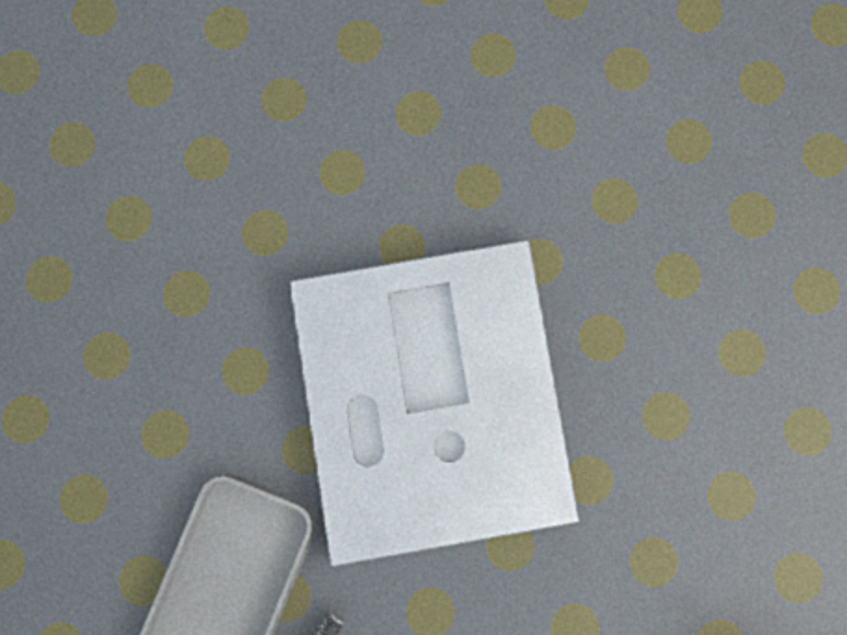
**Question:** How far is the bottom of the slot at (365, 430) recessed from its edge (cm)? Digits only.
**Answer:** 0.4

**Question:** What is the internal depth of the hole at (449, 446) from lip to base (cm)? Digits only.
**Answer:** 0.5

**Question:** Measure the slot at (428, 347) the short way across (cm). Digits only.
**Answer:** 2.3

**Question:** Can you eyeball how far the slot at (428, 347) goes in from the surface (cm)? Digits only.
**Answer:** 0.5

